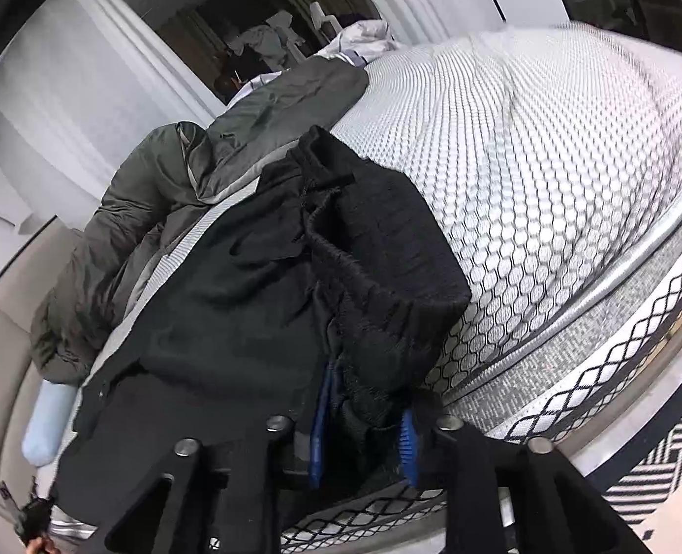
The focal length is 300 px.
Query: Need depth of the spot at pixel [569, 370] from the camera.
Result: It's 12 cm away.
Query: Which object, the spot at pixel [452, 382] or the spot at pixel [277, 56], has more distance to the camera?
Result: The spot at pixel [277, 56] is further.
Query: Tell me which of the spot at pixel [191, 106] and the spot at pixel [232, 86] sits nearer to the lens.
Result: The spot at pixel [191, 106], I think.
